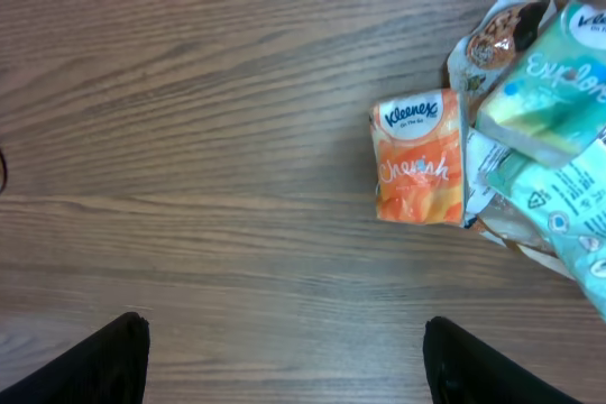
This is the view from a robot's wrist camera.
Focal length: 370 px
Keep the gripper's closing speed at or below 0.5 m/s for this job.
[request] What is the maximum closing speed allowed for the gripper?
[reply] The maximum closing speed is 0.5 m/s.
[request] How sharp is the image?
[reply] Slightly soft but readable
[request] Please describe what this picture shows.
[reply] A few small colourful packets, including Kleenex tissue packs, lie together on a wood-grain surface, with two dark gripper fingers at the bottom of the view.
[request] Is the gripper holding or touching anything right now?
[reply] No, the gripper's fingers are open and not touching anything.
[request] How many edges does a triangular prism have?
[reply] Nine edges
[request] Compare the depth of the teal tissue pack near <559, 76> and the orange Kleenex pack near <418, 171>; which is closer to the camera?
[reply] The teal tissue pack
